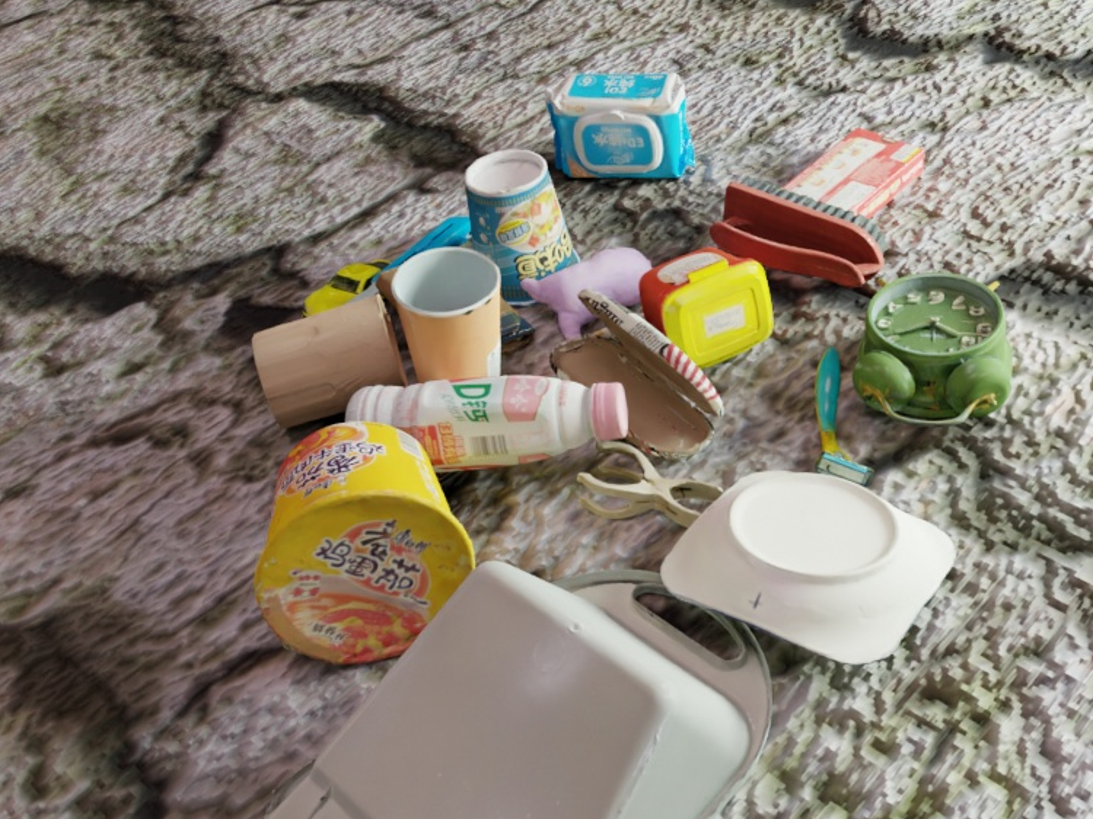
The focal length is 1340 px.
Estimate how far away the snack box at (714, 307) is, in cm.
106.5
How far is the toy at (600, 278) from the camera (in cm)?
112.8
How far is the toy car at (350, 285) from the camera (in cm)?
116.6
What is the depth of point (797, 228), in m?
1.087
